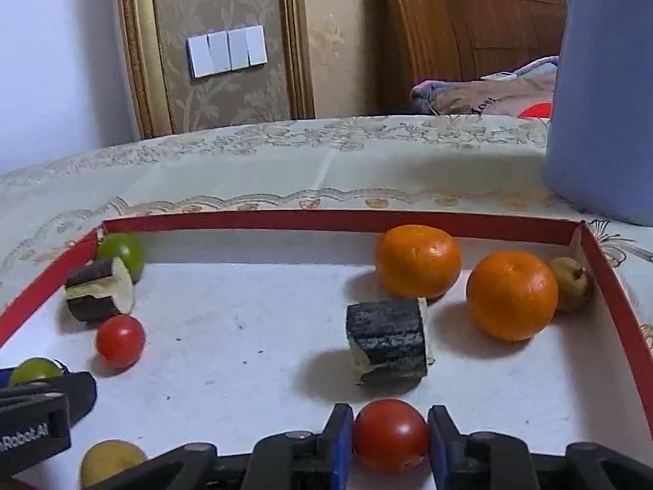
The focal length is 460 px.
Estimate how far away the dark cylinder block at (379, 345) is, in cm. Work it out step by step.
Physical size: about 2.9 cm
Edge pixels: (350, 348), (425, 341)
Apparent size = sqrt((425 - 350)^2 + (348 - 341)^2) = 75 px
Depth = focal length * physical size / apparent size = 460 * 2.9 / 75 = 17.8 cm
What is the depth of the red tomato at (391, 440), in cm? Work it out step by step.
Physical size: about 2.4 cm
Edge pixels: (391, 398), (391, 475)
Apparent size = 475 - 398 = 77 px
Depth = focal length * physical size / apparent size = 460 * 2.4 / 77 = 14.3 cm
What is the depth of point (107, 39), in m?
0.721
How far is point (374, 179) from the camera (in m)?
0.391
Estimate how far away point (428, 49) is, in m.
1.075
